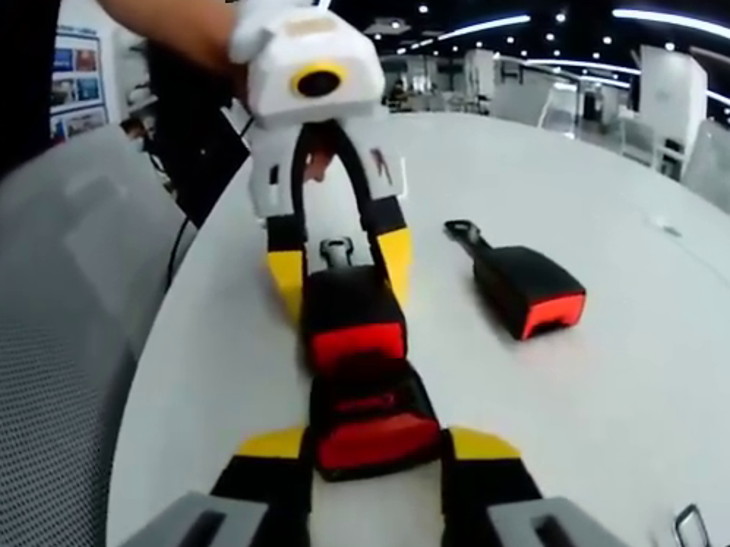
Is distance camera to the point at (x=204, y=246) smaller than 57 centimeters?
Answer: yes
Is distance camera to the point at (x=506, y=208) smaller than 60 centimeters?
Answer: yes
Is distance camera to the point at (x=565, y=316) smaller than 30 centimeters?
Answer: yes
